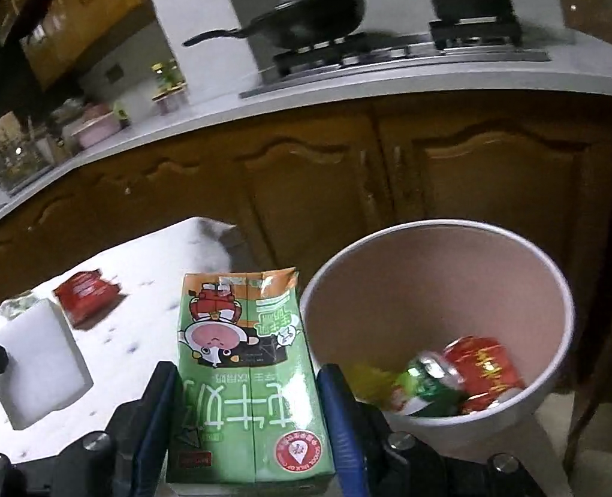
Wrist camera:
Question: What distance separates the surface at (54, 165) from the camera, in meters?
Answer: 1.624 m

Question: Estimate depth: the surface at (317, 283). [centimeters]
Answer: 29.6 cm

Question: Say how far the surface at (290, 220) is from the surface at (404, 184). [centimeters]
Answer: 32.6 cm

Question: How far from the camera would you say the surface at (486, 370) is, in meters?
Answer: 0.305 m

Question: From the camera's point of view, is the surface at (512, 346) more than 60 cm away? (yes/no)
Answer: no

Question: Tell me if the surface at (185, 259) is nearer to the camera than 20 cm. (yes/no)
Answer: no

